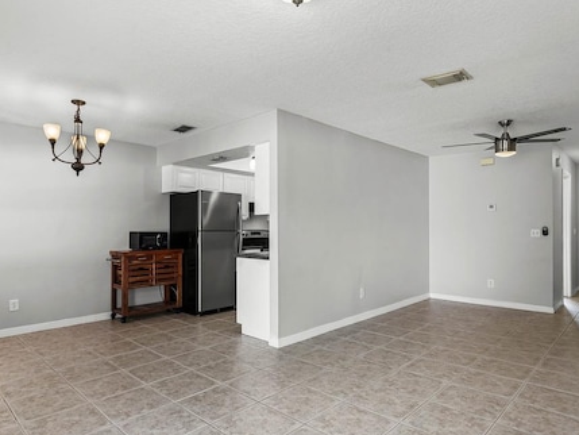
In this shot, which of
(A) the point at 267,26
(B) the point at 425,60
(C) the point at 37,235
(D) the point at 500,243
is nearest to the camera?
(A) the point at 267,26

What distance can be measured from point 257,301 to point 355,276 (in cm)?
145

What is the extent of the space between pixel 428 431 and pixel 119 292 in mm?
4376

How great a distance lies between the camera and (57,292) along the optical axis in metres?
4.63

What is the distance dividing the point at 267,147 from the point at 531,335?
12.0ft

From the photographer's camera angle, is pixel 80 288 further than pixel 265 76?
Yes

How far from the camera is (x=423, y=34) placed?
8.09ft

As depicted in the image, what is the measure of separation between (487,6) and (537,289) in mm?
4921

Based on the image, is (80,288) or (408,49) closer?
(408,49)

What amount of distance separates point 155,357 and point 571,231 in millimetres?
7261

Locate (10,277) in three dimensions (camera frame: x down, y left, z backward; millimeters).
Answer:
(698, 3251, -4267)

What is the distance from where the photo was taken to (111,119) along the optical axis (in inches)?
167

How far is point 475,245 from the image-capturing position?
6340 mm

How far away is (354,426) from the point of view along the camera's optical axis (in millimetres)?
2420

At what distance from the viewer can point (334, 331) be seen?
14.9ft

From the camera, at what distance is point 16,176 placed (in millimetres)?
4348

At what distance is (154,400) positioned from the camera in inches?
107

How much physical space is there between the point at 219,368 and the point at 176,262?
7.71 ft

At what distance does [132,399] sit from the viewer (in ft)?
8.92

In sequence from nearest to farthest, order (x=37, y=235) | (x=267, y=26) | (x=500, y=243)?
(x=267, y=26)
(x=37, y=235)
(x=500, y=243)

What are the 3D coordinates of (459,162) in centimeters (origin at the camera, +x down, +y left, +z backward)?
(-91, -281, -655)

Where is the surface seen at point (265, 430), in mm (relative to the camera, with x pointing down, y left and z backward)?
(1315, 156, -2343)

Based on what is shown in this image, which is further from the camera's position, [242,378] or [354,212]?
[354,212]
